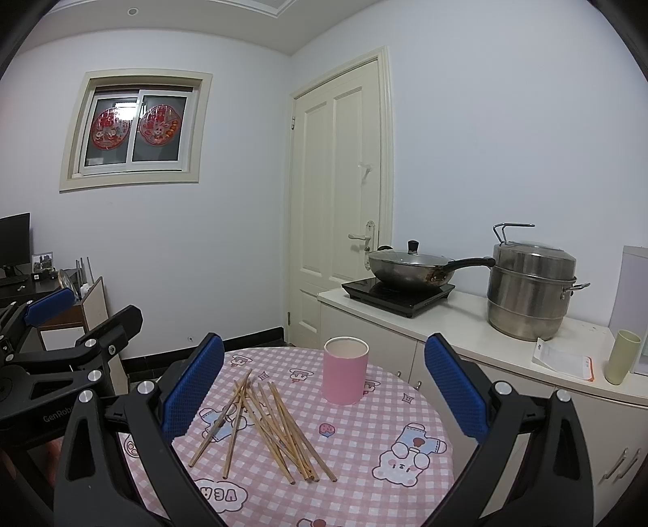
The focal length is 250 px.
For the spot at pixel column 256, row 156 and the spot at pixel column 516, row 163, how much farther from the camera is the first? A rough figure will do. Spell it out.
one hundred three centimetres
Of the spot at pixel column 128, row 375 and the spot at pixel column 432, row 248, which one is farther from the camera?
the spot at pixel column 128, row 375
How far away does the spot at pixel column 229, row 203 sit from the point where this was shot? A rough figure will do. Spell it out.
one hundred sixty-five centimetres
